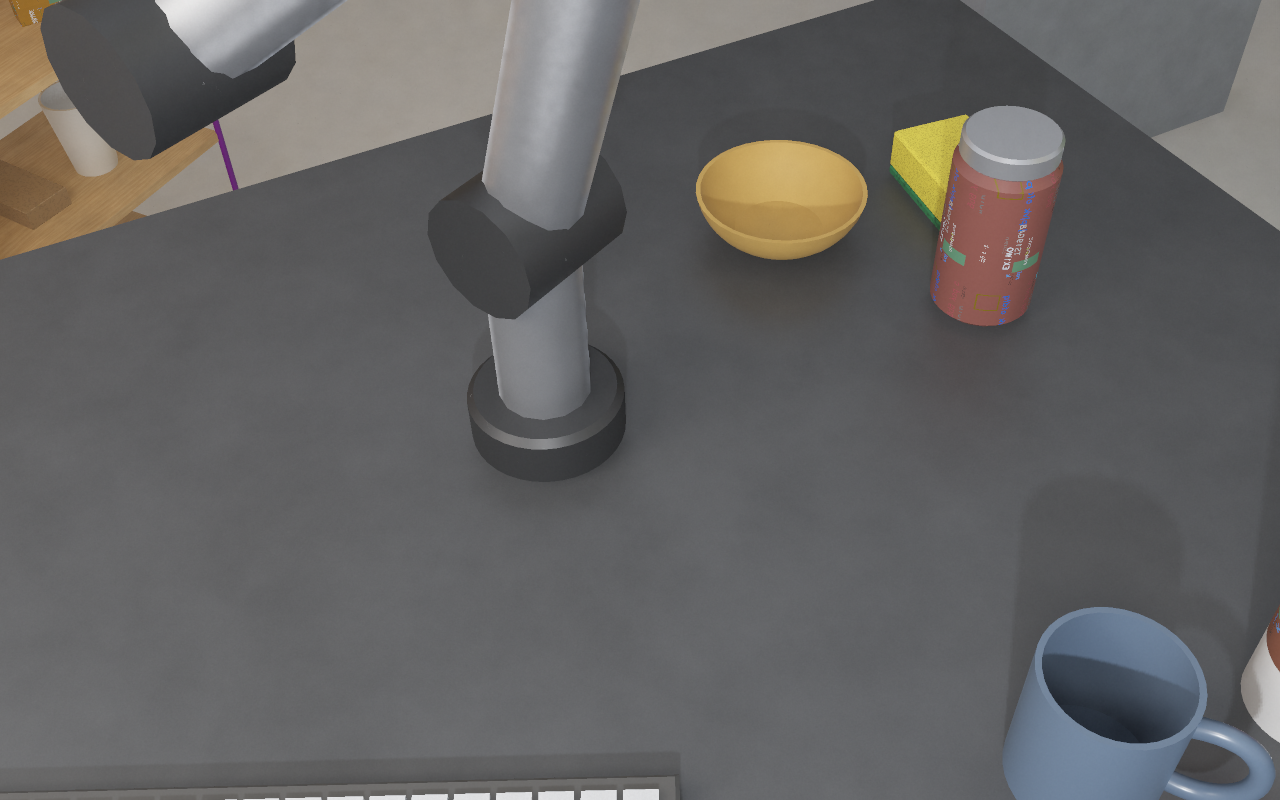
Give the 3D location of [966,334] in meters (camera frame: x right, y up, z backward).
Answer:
(0.203, 0.041, -0.823)

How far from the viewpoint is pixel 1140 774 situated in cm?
54.8

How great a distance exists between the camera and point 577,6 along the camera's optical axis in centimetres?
52.1

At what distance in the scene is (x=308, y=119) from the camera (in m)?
2.42

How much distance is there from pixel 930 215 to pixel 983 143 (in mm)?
153

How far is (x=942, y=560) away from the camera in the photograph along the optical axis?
2.299 ft

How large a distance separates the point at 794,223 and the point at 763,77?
18.9cm

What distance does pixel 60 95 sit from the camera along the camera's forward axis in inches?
62.69

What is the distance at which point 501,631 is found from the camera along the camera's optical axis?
676 millimetres

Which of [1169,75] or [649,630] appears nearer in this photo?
[649,630]

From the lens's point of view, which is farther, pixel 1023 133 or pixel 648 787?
pixel 1023 133

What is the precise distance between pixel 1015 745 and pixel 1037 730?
0.03m

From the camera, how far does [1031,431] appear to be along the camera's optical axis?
0.76 meters

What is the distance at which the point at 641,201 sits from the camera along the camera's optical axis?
3.035ft

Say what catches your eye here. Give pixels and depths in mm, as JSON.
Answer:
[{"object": "mug", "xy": [1120, 701], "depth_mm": 617}]

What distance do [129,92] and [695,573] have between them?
1.183 ft

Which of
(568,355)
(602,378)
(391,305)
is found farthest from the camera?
(391,305)

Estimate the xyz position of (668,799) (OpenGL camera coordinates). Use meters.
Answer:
(0.013, -0.179, -0.594)
